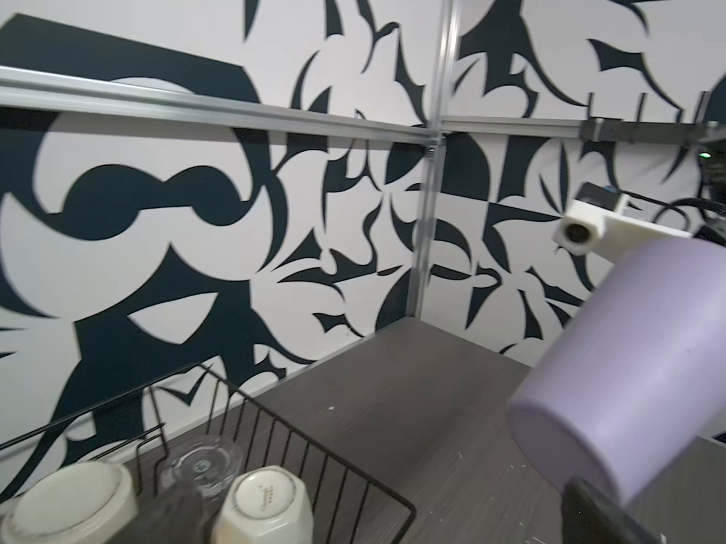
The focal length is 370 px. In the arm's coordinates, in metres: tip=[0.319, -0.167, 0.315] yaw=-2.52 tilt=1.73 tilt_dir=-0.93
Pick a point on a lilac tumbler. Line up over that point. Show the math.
Lilac tumbler: at (680, 328)
Going straight down, the gripper lands: below the picture
Offset right in the picture ≈ 0.138 m
Offset up in the picture ≈ 0.082 m
Picture right, in the arm's axes = (cos(yaw), sin(yaw)) = (cos(-2.52), sin(-2.52)) = (-0.813, -0.582)
Picture up, in the arm's axes = (-sin(yaw), cos(yaw)) = (0.582, -0.813)
Move = offset right × picture right + offset up × picture up = 0.138 × (-0.813, -0.582) + 0.082 × (0.582, -0.813) = (-0.064, -0.147) m
Goal = tip + move = (0.319, -0.167) + (-0.064, -0.147) = (0.255, -0.314) m
Distance to move = √((-0.064)² + (-0.147)²) = 0.160 m
Lined up before moving (within 0.02 m)? 0.160 ≥ 0.02, so no
